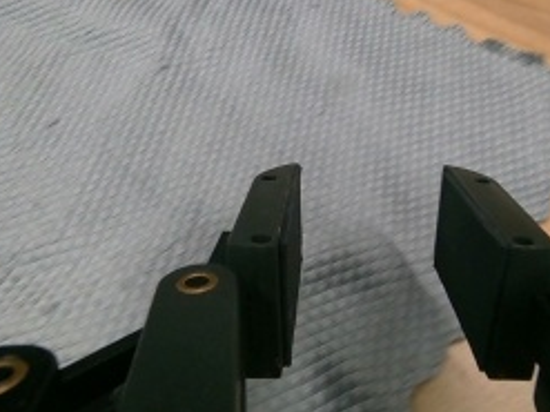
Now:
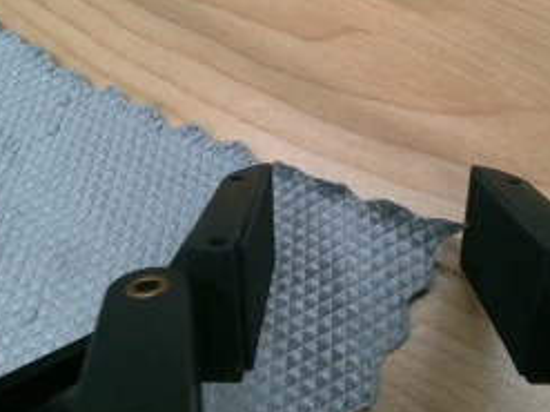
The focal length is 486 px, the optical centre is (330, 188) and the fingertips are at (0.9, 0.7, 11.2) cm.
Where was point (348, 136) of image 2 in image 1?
[536, 34]
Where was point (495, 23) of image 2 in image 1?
out of view
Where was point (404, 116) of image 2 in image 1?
out of view
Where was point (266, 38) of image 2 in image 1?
out of view
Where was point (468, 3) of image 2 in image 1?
out of view
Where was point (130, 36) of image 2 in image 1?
out of view
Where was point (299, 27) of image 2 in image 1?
out of view
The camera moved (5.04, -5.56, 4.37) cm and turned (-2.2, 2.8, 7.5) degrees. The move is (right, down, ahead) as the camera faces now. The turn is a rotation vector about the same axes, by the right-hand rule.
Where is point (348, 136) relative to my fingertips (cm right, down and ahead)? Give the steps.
Match in image 1: (536, 34)
Lens distortion: small
Without the rotation = (536, 34) rotated by (2.2, -2.8, -7.5) degrees = (488, -8)
Disparity in y = -8 - 136 = -144 px
Pixels from centre = -8 - 188 = -196 px
Depth = (focal length * move down - pixels from centre * move ahead) / disparity = (486 * (-5.56) - (-196) * 4.37) / (-144) = (-2702.16 - (-856.52)) / (-144) = -1845.64 / (-144) = 12.8 cm
Right of the camera = (x - centre x) * depth / focal length = (348 - 330) * 12.8 / 486 = 0.5 cm
Down from the camera = (y - centre y) * depth / focal length = (136 - 188) * 12.8 / 486 = -1.4 cm
From the fingertips = (right, down, depth) - fingertips = (0.5, -1.4, 12.8) - (0.9, 0.7, 11.2) = (-0.4, -2.1, 1.6) cm
Between the fingers? no
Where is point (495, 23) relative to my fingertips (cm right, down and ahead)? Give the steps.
Match in image 1: out of view, so can't triangulate
Estimated depth ≈ 14.8 cm
Right of the camera = (x - centre x) * depth / focal length = (495 - 330) * 14.8 / 486 = 5.0 cm
Down from the camera = (y - centre y) * depth / focal length = (23 - 188) * 14.8 / 486 = -5.0 cm
From the fingertips = (right, down, depth) - fingertips = (5.0, -5.0, 14.8) - (0.9, 0.7, 11.2) = (4.1, -5.7, 3.6) cm
Between the fingers? no
